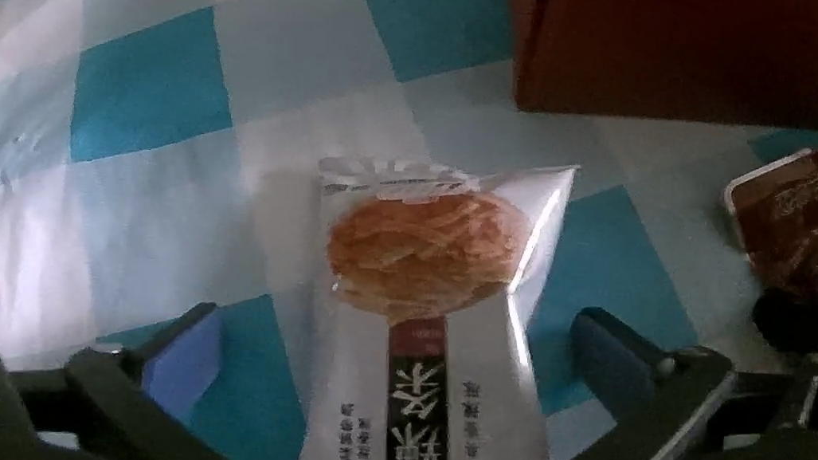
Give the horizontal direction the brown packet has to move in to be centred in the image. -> left
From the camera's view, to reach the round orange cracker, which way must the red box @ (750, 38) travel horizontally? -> left
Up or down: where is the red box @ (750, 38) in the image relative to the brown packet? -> up
